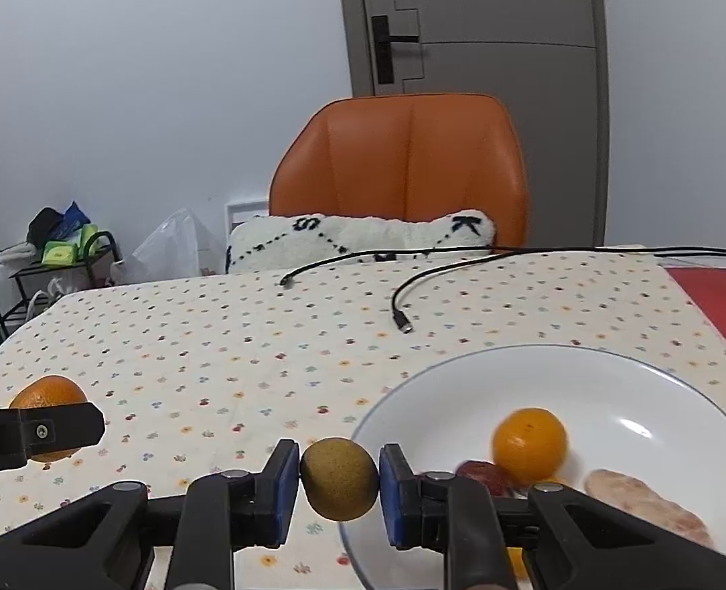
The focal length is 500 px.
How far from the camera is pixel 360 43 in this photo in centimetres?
150.2

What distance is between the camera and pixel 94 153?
1689 millimetres

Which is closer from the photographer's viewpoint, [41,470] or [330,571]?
[330,571]

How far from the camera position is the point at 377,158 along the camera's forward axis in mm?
897

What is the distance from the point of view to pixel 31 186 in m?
1.74

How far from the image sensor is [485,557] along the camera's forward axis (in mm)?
64

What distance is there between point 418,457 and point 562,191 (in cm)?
164.8

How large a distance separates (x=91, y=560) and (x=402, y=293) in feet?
1.36

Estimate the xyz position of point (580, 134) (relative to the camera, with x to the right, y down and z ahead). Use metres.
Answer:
(0.761, -0.571, 1.579)

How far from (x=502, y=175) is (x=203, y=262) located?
1.15m

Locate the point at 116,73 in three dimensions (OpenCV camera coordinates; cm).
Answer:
(-89.5, -83.8, 155.8)

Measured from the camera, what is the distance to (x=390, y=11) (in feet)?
4.75

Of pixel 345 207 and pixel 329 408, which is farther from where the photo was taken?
pixel 345 207

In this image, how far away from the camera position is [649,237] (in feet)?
4.38

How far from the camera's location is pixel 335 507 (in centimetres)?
12.1

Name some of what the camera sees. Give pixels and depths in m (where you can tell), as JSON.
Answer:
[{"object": "reddish fruit", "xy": [483, 475]}, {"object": "small round greenish-brown fruit", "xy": [339, 479], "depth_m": 0.122}]

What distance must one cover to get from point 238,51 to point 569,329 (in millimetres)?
1558

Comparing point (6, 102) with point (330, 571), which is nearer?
point (330, 571)
